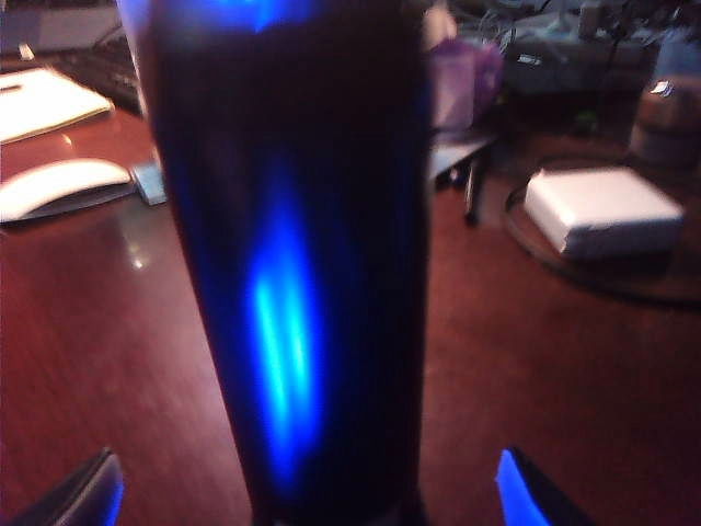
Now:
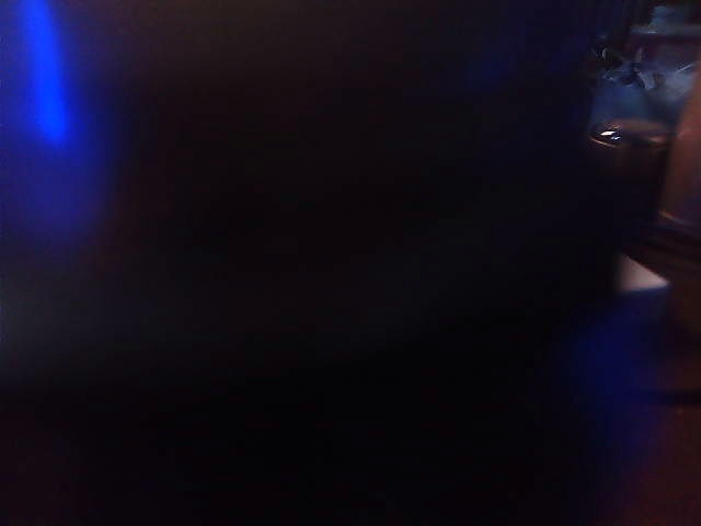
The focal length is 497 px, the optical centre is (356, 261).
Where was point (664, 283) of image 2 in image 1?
[678, 213]
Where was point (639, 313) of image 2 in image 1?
[653, 240]
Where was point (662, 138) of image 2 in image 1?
out of view
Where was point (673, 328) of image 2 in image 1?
[685, 255]
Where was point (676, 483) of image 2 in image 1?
[650, 361]
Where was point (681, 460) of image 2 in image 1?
[660, 347]
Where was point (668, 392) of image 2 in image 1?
[664, 301]
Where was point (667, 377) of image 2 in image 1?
[667, 290]
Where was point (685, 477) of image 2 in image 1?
[660, 358]
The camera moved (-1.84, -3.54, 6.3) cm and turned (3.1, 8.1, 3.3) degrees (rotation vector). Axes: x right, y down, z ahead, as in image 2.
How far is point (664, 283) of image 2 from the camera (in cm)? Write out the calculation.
Match in image 1: (678, 213)
Lens distortion: small
Corrected for the turn = (678, 213) rotated by (-3.1, -8.1, -3.3) degrees = (583, 228)
Disparity in x = 583 − 664 = -81 px
Pixels from centre = 583 − 356 = 227 px
Depth = (focal length × move right − pixels from centre × move ahead) ÷ disparity = (497 × (-1.84) − 227 × 6.3) ÷ (-81) = (-914.48 − 1430.1) ÷ (-81) = -2344.58 ÷ (-81) = 28.9 cm
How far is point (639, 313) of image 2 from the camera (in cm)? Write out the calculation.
Match in image 1: (653, 240)
Lens distortion: small
Corrected for the turn = (653, 240) rotated by (-3.1, -8.1, -3.3) degrees = (563, 254)
Disparity in x = 563 − 639 = -76 px
Pixels from centre = 563 − 356 = 207 px
Depth = (focal length × move right − pixels from centre × move ahead) ÷ disparity = (497 × (-1.84) − 207 × 6.3) ÷ (-76) = (-914.48 − 1304.1) ÷ (-76) = -2218.58 ÷ (-76) = 29.2 cm
